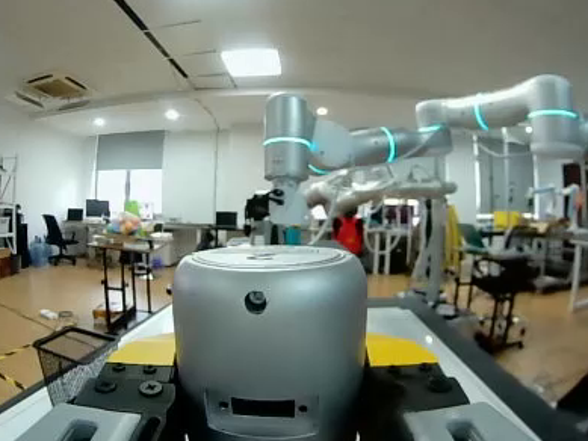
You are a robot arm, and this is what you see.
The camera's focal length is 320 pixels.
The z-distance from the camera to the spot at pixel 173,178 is 489.6 centimeters.
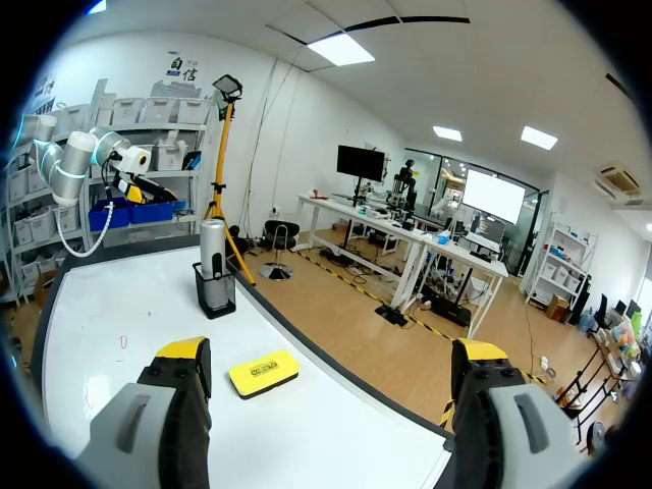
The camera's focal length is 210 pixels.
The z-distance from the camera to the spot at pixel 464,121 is 280.3 centimeters.
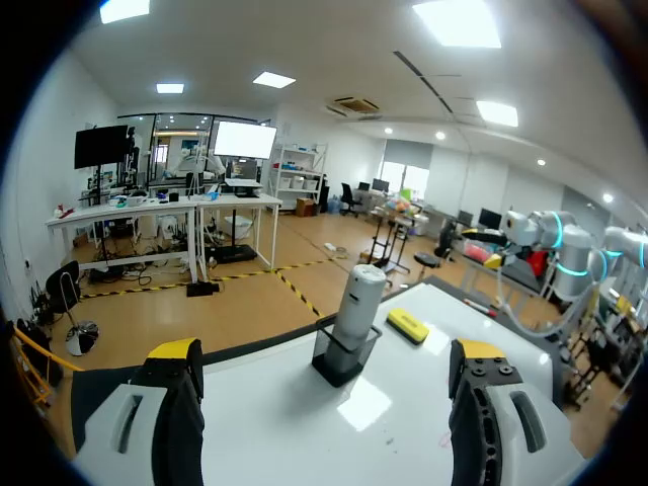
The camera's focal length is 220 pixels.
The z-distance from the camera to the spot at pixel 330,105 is 381.5 centimeters.
